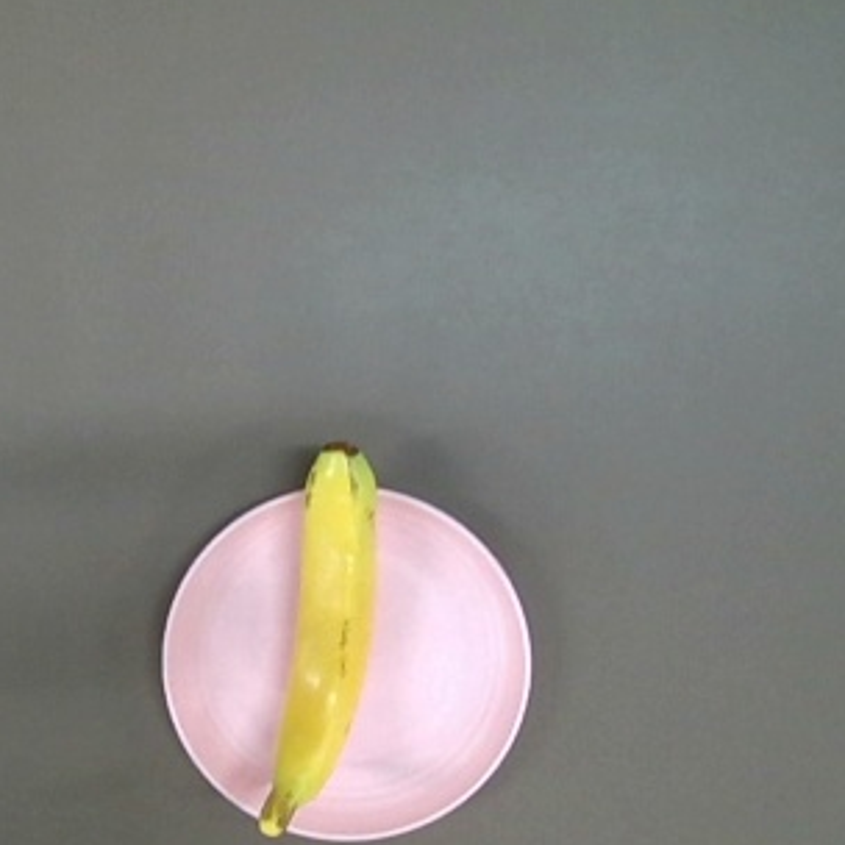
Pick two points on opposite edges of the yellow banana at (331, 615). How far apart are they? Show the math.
Real span ~ 18.0 cm
Opposite edges: (305, 801), (355, 448)
Span in the image = sqrt((355 - 305)**2 + (801 - 448)**2) = 357 px
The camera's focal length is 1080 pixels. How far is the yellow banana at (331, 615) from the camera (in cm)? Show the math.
Distance from the camera = focal length * real span / span in the image = 1080 * 18.0 / 357 = 54.5 cm
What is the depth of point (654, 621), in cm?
58.7
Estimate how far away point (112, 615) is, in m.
0.605
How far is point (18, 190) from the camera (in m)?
0.572
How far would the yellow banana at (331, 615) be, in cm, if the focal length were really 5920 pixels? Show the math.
Distance from the camera = focal length * real span / span in the image = 5920 * 18.0 / 357 = 298.5 cm
